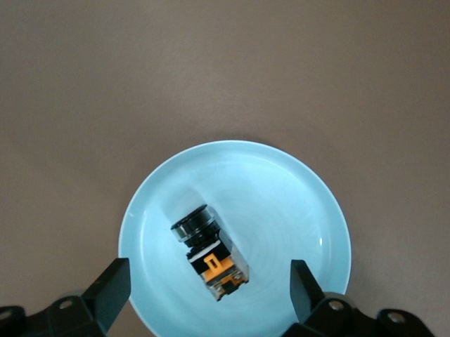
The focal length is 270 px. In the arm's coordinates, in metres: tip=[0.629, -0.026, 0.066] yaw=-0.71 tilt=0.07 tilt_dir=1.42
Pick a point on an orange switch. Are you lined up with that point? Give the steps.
Orange switch: at (209, 250)
Going straight down, the gripper lands at: (215, 253)
Offset right in the picture ≈ -0.005 m
Offset up in the picture ≈ 0.002 m
Picture right, in the arm's axes = (cos(yaw), sin(yaw)) = (cos(-0.71), sin(-0.71)) = (0.758, -0.652)
Picture up, in the arm's axes = (-sin(yaw), cos(yaw)) = (0.652, 0.758)
Move = offset right × picture right + offset up × picture up = -0.005 × (0.758, -0.652) + 0.002 × (0.652, 0.758) = (-0.002, 0.005) m
Target = tip + move = (0.629, -0.026) + (-0.002, 0.005) = (0.627, -0.021) m
Distance to move = √((-0.002)² + 0.005²) = 0.005 m
Lined up (within 0.02 m)? 0.005 < 0.02, so yes
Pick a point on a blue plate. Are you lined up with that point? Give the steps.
Blue plate: at (295, 204)
Going straight down, the gripper lands at: (215, 253)
Offset right in the picture ≈ 0.065 m
Offset up in the picture ≈ 0.032 m
Picture right, in the arm's axes = (cos(yaw), sin(yaw)) = (cos(-0.71), sin(-0.71)) = (0.758, -0.652)
Picture up, in the arm's axes = (-sin(yaw), cos(yaw)) = (0.652, 0.758)
Move = offset right × picture right + offset up × picture up = 0.065 × (0.758, -0.652) + 0.032 × (0.652, 0.758) = (0.070, -0.018) m
Target = tip + move = (0.629, -0.026) + (0.070, -0.018) = (0.699, -0.044) m
Distance to move = √(0.070² + (-0.018)²) = 0.072 m
Lined up (within 0.02 m)? 0.072 ≥ 0.02, so no
